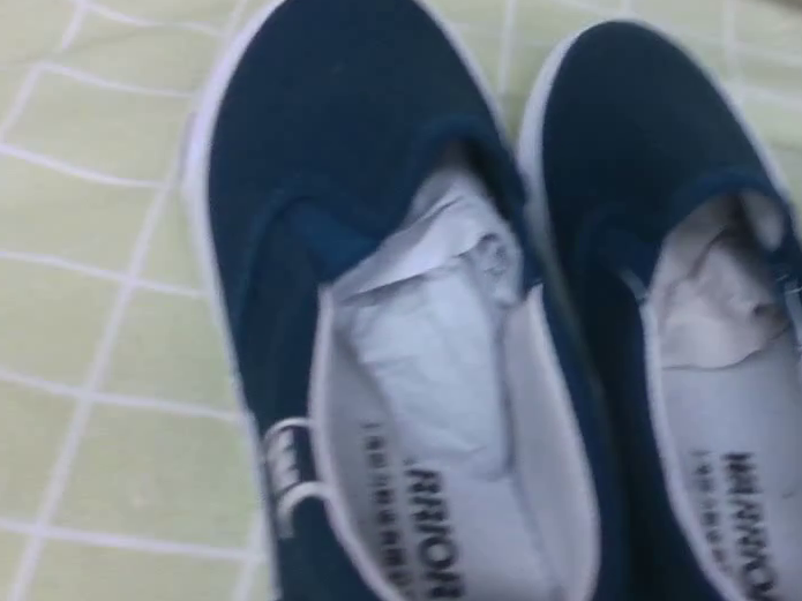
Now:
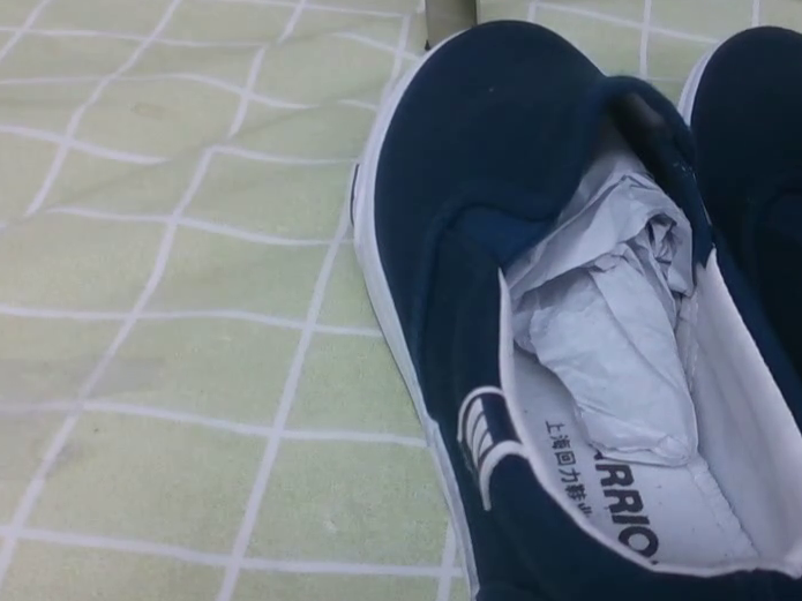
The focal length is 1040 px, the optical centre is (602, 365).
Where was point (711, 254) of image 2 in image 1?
[535, 289]
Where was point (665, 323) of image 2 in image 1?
[487, 337]
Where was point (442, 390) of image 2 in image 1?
[257, 391]
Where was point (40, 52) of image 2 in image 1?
out of view
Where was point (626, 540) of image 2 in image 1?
[424, 552]
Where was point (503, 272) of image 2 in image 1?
[327, 285]
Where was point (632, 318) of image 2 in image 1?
[456, 330]
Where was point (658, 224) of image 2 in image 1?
[490, 241]
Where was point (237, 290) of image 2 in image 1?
[57, 232]
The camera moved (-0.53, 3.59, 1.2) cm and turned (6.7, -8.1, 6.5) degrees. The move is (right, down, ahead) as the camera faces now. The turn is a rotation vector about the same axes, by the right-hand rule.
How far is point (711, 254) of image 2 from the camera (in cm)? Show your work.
In image 1: (535, 289)
Lens distortion: small
Corrected for the turn = (535, 289) rotated by (-6.7, 8.1, -6.5) degrees = (681, 410)
Parallax in y = 410 - 254 = 156 px
Pixels from centre = 410 - 365 = 45 px
Depth = (focal length * move down - pixels from centre * move ahead) / parallax = (1040 * 3.59 - 45 * 1.2) / 156 = (3733.6 - 54) / 156 = 3679.6 / 156 = 23.6 cm
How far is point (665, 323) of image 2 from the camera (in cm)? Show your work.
In image 1: (487, 337)
Lens distortion: small
Corrected for the turn = (487, 337) rotated by (-6.7, 8.1, -6.5) degrees = (639, 463)
Parallax in y = 463 - 323 = 140 px
Pixels from centre = 463 - 365 = 98 px
Depth = (focal length * move down - pixels from centre * move ahead) / parallax = (1040 * 3.59 - 98 * 1.2) / 140 = (3733.6 - 117.6) / 140 = 3616 / 140 = 25.8 cm
